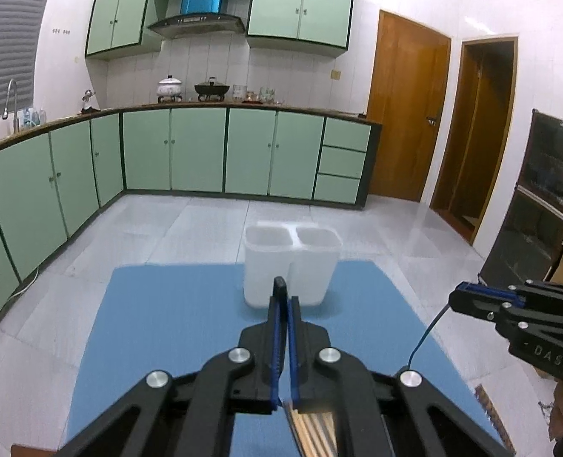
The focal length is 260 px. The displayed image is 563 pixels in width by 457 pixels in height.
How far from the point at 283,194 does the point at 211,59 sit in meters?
1.510

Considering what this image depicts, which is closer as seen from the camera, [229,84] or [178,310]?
[178,310]

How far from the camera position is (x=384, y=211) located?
91.82 inches

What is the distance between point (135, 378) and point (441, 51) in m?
3.374

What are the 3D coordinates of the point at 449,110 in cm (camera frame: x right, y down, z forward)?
(183.0, -132.4, 221.8)

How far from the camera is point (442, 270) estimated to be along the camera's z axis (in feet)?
5.025

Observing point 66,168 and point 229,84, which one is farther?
point 229,84

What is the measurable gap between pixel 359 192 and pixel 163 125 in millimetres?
1728

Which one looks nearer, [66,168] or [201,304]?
[201,304]

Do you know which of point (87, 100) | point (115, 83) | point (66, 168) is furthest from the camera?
point (115, 83)

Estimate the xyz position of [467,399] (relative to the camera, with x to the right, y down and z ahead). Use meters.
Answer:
(0.292, 0.263, 0.264)

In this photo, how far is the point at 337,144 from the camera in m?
1.968

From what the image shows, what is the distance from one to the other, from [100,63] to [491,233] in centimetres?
403.5

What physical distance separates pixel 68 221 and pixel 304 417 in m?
1.759

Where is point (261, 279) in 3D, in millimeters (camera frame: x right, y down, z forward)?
(-30, 78, 394)

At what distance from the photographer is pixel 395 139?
8.142 feet

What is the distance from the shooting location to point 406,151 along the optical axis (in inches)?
99.91

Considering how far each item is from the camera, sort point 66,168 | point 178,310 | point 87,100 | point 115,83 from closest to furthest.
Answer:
point 178,310, point 66,168, point 87,100, point 115,83

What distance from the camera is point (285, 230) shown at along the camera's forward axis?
42.1 cm

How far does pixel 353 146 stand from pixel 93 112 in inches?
80.88

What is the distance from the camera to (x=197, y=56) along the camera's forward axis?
6.649 feet

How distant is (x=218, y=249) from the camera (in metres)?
1.476

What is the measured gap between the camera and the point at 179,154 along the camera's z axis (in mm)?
1965
